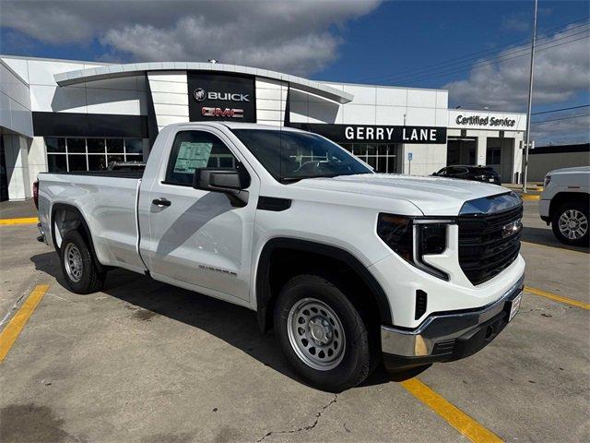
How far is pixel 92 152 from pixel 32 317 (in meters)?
20.6

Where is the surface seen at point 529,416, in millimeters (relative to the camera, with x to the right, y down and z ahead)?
(1584, 1317, 2971)

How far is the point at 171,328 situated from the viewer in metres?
4.51

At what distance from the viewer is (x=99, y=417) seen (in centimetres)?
296

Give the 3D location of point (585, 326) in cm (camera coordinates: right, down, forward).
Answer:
(305, 110, 462)

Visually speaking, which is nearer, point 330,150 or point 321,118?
point 330,150

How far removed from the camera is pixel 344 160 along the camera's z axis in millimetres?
4438

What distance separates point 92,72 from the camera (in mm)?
21344

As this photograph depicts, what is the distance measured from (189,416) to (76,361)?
142cm

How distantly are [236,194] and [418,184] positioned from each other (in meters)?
1.42

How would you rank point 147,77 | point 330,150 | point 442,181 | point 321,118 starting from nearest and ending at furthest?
point 442,181 → point 330,150 → point 147,77 → point 321,118

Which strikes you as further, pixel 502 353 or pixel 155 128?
pixel 155 128

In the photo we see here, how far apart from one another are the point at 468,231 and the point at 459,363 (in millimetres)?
1487

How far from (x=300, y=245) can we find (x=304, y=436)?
4.03ft

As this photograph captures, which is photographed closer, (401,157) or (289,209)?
(289,209)

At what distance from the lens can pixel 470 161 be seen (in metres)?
40.8

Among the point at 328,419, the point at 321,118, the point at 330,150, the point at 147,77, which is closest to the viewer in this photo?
the point at 328,419

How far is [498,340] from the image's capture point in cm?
421

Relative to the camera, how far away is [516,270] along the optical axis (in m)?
3.50

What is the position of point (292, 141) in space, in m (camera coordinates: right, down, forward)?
(-0.02, -0.77, 4.25)

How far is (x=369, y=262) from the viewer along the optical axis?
278 cm

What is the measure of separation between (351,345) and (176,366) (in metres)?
1.57

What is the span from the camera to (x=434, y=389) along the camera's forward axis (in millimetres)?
3312
